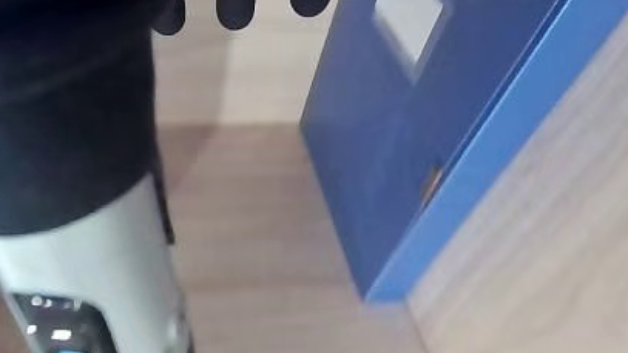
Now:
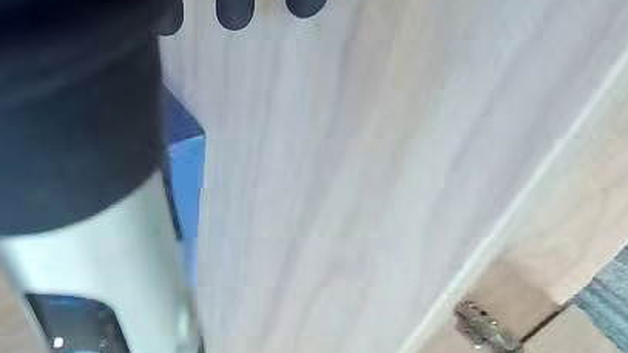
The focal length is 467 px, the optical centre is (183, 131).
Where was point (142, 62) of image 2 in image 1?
on the gripper
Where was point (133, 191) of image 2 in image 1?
on the gripper
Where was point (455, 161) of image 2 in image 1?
out of view
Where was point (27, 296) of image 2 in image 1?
on the gripper
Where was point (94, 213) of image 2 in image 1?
on the gripper
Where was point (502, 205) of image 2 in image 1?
out of view
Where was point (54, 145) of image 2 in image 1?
on the gripper
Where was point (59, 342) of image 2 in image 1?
on the gripper
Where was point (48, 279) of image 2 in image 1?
on the gripper
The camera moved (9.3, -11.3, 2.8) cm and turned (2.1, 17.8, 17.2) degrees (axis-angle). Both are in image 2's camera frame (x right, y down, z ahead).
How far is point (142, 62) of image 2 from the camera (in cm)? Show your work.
Match in image 1: it moves with the camera, so can't triangulate
Depth by eye ≈ 5.5 cm
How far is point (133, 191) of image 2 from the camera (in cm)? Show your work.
Match in image 1: it moves with the camera, so can't triangulate
Depth by eye ≈ 6.0 cm
